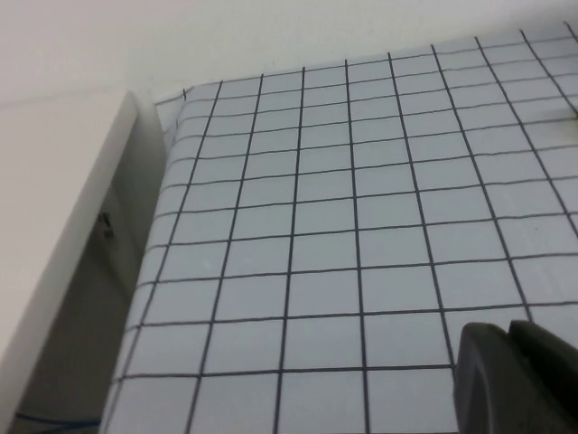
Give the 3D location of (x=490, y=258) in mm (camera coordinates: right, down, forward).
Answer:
(129, 23, 356)

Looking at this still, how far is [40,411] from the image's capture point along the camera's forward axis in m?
0.548

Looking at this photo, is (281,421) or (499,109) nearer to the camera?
(281,421)

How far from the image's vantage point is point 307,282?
36.2 cm

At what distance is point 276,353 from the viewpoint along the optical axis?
0.323 metres

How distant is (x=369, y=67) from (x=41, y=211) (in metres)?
0.361

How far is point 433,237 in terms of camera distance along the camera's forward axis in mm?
377

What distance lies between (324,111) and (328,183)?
0.400ft

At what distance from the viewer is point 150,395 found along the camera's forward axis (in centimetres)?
31.2

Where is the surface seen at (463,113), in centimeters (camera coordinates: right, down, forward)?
(15.6, -9.8, 49.6)

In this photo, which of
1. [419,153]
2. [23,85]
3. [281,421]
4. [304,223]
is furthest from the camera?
[23,85]

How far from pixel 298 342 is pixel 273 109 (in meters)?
0.295

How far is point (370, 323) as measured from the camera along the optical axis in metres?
0.330

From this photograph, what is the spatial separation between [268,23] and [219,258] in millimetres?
314

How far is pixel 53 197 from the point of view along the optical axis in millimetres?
473

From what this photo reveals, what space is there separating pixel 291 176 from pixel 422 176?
106 mm

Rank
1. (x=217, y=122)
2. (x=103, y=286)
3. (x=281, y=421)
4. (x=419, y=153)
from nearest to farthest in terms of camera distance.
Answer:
1. (x=281, y=421)
2. (x=419, y=153)
3. (x=217, y=122)
4. (x=103, y=286)

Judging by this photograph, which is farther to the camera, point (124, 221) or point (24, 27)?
point (124, 221)

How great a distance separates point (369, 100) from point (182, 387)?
0.342m

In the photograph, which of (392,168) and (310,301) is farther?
(392,168)

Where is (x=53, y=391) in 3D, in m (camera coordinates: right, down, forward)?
(-0.243, 0.175, 0.571)

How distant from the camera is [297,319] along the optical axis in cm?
34.0

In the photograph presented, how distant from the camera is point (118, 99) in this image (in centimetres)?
61.0
